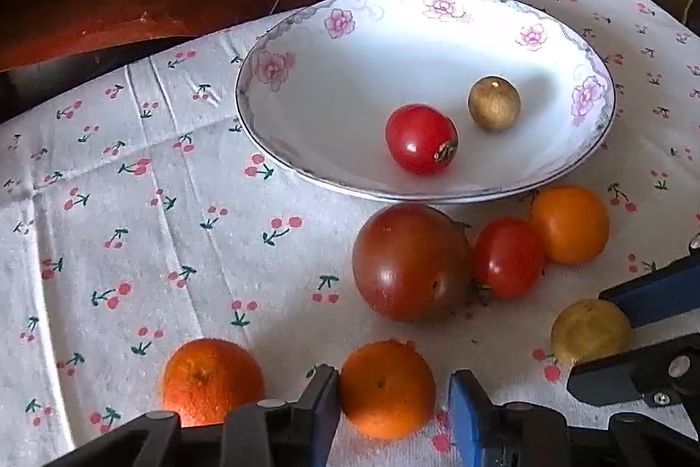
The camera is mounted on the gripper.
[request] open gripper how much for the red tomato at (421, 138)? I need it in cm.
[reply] around 3.3 cm
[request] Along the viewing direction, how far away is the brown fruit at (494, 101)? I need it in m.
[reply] around 0.224 m
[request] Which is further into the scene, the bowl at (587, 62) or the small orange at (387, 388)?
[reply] the bowl
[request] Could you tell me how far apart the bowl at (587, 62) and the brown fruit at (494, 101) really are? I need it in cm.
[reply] around 6.4 cm
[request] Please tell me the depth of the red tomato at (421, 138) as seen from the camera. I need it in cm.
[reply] around 20.7 cm
